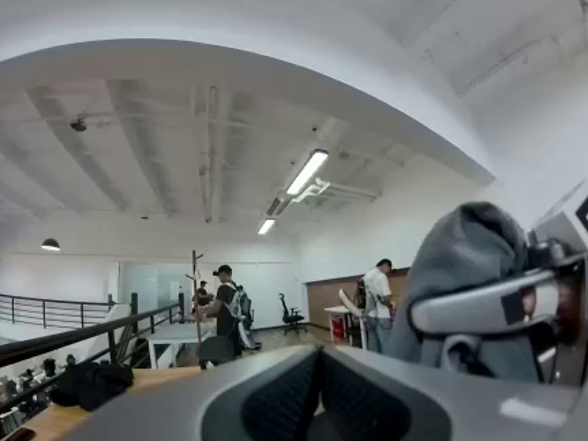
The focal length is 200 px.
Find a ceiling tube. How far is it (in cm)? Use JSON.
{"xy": [319, 156], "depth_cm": 251.7}
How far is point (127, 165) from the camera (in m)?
3.06
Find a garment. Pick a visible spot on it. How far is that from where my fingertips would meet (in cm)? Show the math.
Where the fingertips would meet: at (328, 337), depth ≈ 11.0 cm
Garment: at (374, 279), depth ≈ 259.6 cm
Forward = object depth − fingertip depth = 259.6 − 11.0 = 248.6 cm
Right of the fingertips ≈ 77.9 cm
Down from the fingertips ≈ 41.7 cm
Total distance = √(forward² + right² + down²) = √(248.6² + 77.9² + 41.7²) = 263.8 cm
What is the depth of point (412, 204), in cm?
300.7
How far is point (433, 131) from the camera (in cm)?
114.5
